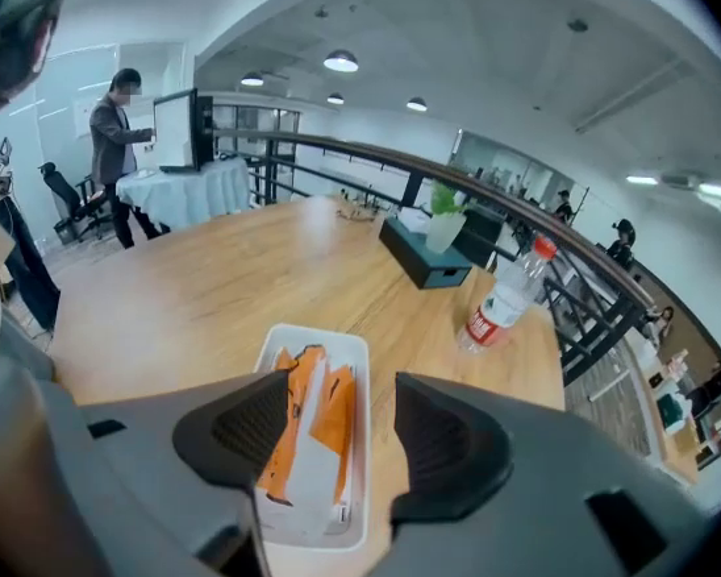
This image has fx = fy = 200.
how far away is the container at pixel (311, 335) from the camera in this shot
250 mm
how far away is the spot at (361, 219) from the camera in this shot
710 mm
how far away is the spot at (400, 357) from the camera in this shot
320 mm
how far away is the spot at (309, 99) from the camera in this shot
4209 mm
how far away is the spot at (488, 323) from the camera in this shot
302 mm
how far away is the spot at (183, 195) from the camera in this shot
830 mm
